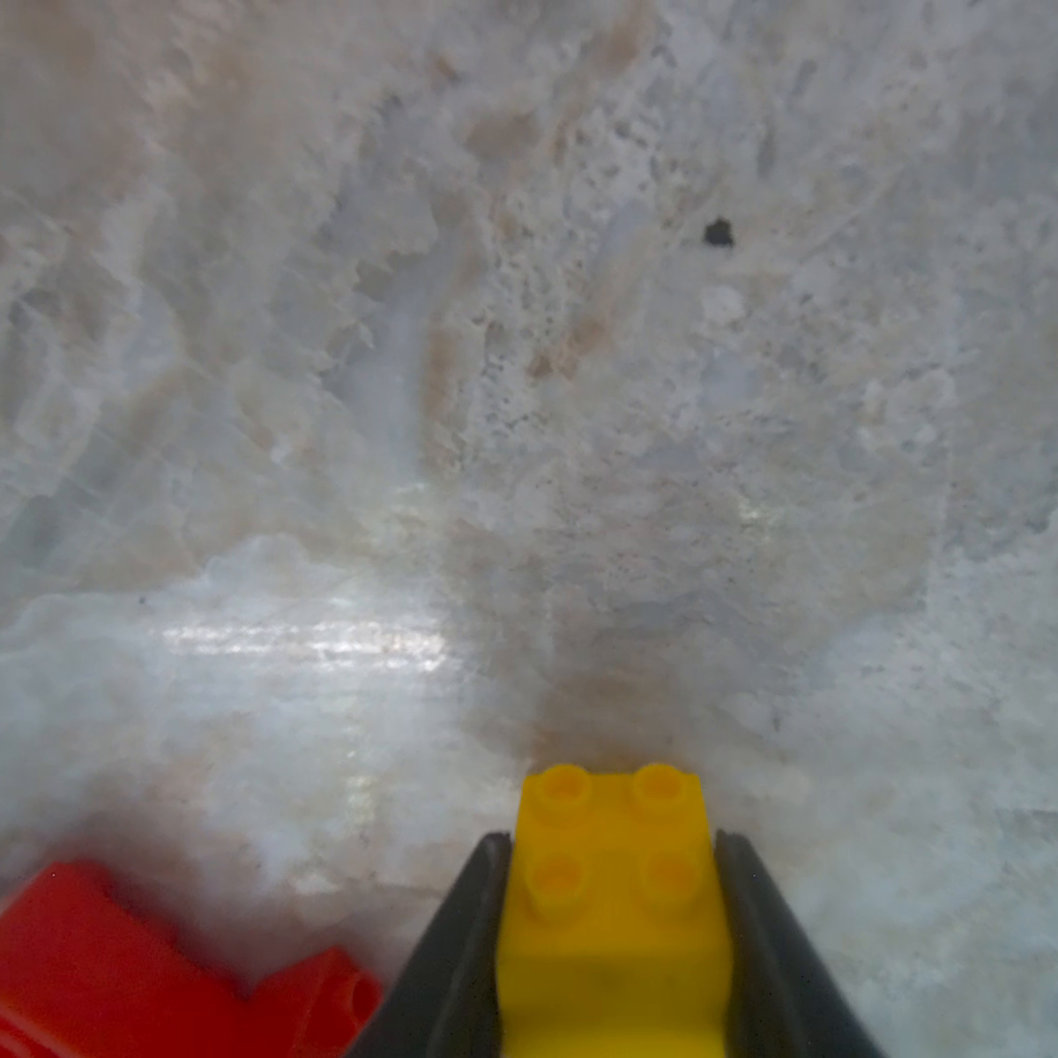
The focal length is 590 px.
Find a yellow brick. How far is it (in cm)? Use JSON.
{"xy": [614, 957], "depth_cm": 7.3}
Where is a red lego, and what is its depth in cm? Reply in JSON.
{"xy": [73, 979], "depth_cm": 9.9}
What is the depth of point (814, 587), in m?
0.097
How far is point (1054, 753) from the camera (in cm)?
10.9
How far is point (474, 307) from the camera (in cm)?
8.2
